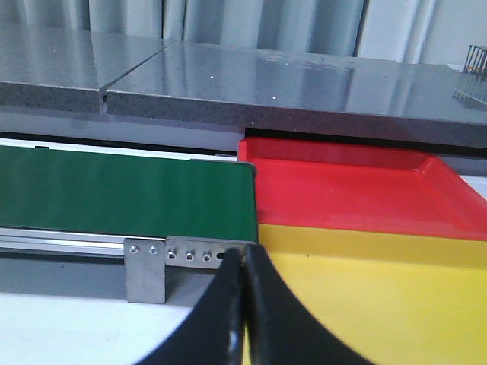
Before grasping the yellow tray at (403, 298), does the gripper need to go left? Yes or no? no
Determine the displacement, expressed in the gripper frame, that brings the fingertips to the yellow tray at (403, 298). right: 15.0 cm, down: 16.7 cm and forward: 19.9 cm
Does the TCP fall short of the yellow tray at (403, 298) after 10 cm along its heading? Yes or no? yes
